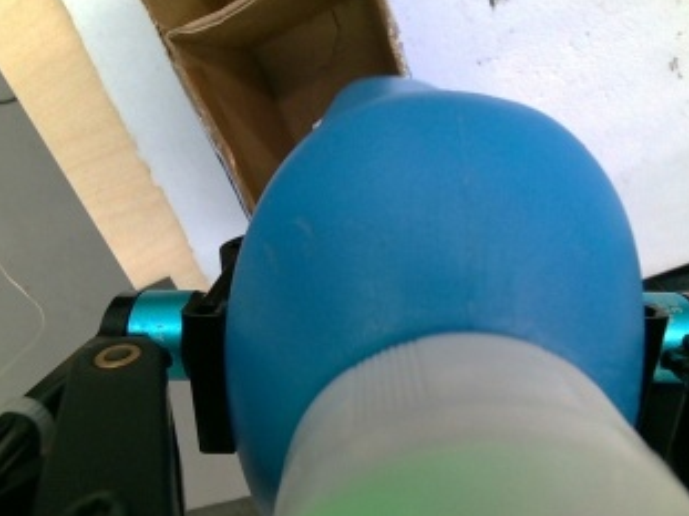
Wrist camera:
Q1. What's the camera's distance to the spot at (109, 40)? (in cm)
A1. Around 38.1 cm

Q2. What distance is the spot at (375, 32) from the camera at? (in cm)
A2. Around 34.9 cm

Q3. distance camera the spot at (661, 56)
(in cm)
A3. Around 34.8 cm

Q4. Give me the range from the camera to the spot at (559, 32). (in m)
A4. Around 0.348 m

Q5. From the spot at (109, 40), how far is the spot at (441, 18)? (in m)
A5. Around 0.258 m

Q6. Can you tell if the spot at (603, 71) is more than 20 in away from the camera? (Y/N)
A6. N

